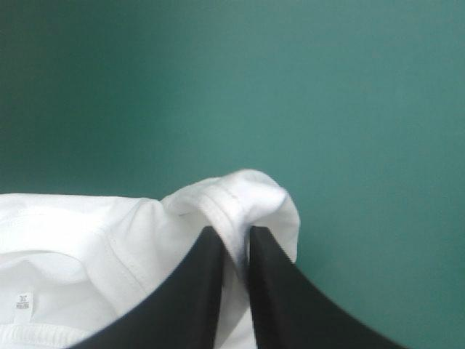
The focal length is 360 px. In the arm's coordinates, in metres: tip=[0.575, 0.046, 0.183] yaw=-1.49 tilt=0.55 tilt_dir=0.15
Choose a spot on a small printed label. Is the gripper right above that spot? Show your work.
Small printed label: at (23, 304)
Spot straight below the gripper: (235, 251)
Error right in the picture: about -0.113 m
Error up in the picture: about -0.033 m
Picture right, in the arm's axes = (cos(yaw), sin(yaw)) = (cos(-1.49), sin(-1.49)) = (0.081, -0.997)
Picture up, in the arm's axes = (-sin(yaw), cos(yaw)) = (0.997, 0.081)
Move = error right * picture right + error up * picture up = -0.113 * (0.081, -0.997) + (-0.033) * (0.997, 0.081) = (-0.042, 0.110) m
Target = tip + move = (0.575, 0.046) + (-0.042, 0.110) = (0.533, 0.156) m
Length of the move = sqrt((-0.042)^2 + 0.110^2) = 0.118 m
Lined up (within 0.02 m)? 0.118 >= 0.02, so no
